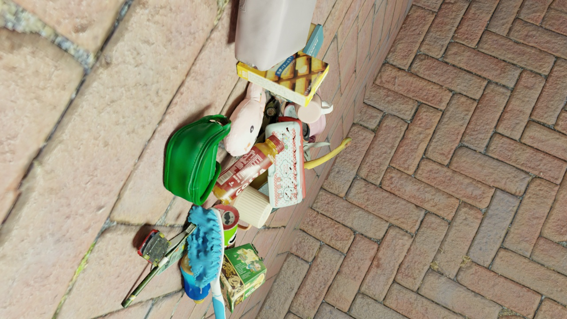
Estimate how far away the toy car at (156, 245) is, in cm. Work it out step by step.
Edges: (163, 234), (145, 259)
Actual size ≈ 5.2 cm
Size in pixels = sqrt((163 - 145)^2 + (259 - 234)^2) = 31 px
Focal length ≈ 410 px
Depth = focal length * actual size / size in pixels = 410 * 5.2 / 31 = 68.8 cm
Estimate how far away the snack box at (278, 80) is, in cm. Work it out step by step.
Edges: (237, 62), (311, 99)
Actual size ≈ 14.6 cm
Size in pixels = sqrt((311 - 237)^2 + (99 - 62)^2) = 83 px
Depth = focal length * actual size / size in pixels = 410 * 14.6 / 83 = 72.1 cm
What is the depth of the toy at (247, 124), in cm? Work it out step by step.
Edges: (257, 85), (234, 156)
Actual size ≈ 14.8 cm
Size in pixels = sqrt((257 - 234)^2 + (156 - 85)^2) = 75 px
Depth = focal length * actual size / size in pixels = 410 * 14.8 / 75 = 80.9 cm
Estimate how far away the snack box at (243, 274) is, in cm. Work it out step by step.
Edges: (231, 247), (231, 313)
Actual size ≈ 15.2 cm
Size in pixels = 313 - 247 = 66 px
Depth = focal length * actual size / size in pixels = 410 * 15.2 / 66 = 94.4 cm
